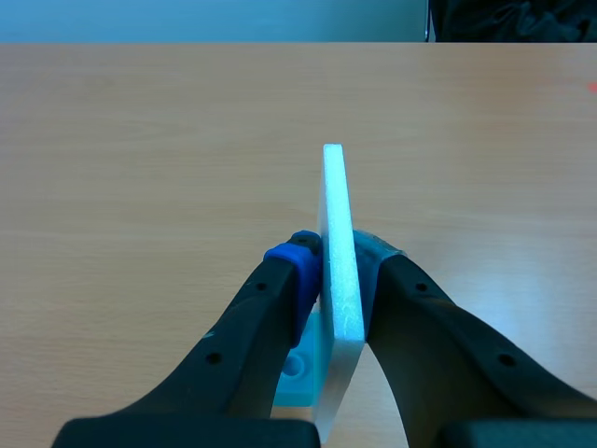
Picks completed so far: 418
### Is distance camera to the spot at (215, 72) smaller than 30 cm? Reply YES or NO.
NO

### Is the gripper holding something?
Yes, it is holding a thin, flat, pale object between its fingers.

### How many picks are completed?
418 picks.

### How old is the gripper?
Can't tell from the photo.

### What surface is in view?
A light wood-grain tabletop.

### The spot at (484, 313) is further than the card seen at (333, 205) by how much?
8 cm

